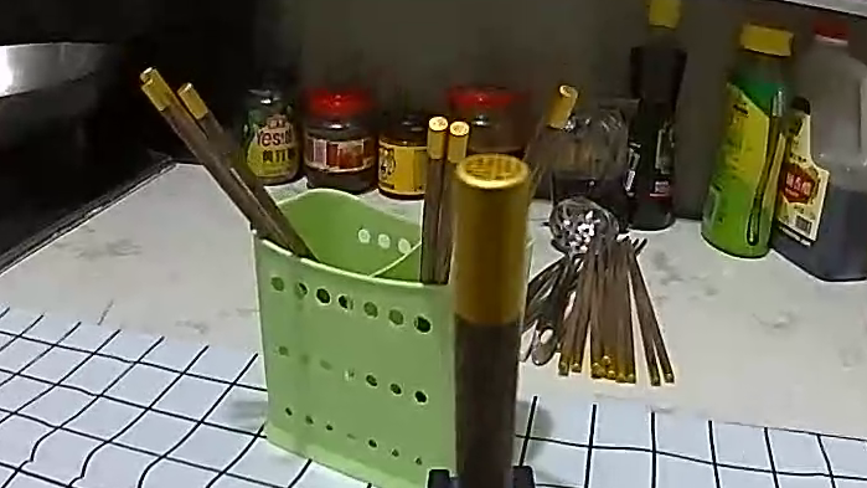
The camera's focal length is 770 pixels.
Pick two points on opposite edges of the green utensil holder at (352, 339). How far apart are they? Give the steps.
Actual size ≈ 16.3 cm
Edge pixels: (354, 198), (354, 476)
Size in the image = 476 - 198 = 278 px
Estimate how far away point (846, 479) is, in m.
0.438
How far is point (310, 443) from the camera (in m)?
0.431
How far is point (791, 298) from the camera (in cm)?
68.8
